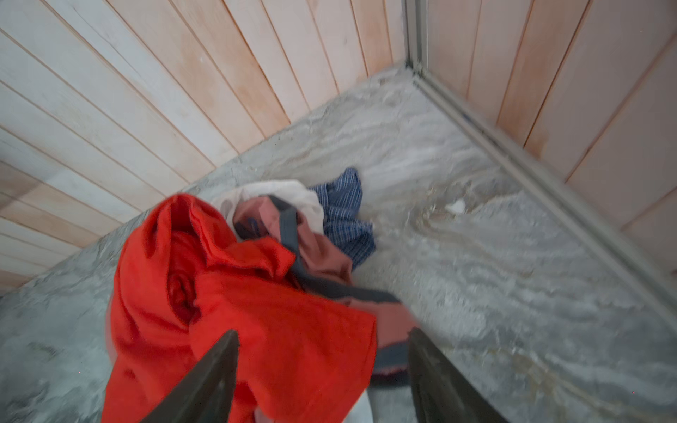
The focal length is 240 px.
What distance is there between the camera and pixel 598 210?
0.887 feet

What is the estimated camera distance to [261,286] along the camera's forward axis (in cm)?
18.5

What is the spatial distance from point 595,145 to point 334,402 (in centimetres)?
35.3

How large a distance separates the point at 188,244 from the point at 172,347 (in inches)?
2.94

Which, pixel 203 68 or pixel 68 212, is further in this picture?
pixel 68 212

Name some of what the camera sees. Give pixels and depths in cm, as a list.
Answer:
- bright red garment [226, 293]: 17.5 cm

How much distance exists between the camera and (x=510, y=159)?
336 mm

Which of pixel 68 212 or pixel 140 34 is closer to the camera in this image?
pixel 140 34

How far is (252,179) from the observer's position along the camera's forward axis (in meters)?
0.458

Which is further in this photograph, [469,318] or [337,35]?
[337,35]

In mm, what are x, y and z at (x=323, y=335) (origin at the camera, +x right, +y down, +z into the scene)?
(0, 92, 181)

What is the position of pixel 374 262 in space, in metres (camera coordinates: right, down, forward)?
(0.062, 0.064, 0.293)

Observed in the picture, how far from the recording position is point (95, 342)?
0.410 meters

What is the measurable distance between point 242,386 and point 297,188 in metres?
0.208

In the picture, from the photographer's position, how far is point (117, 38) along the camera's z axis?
35.7cm

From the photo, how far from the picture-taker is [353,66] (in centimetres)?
47.7

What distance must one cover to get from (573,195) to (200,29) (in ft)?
1.855

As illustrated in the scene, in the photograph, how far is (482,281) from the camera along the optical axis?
0.793 feet
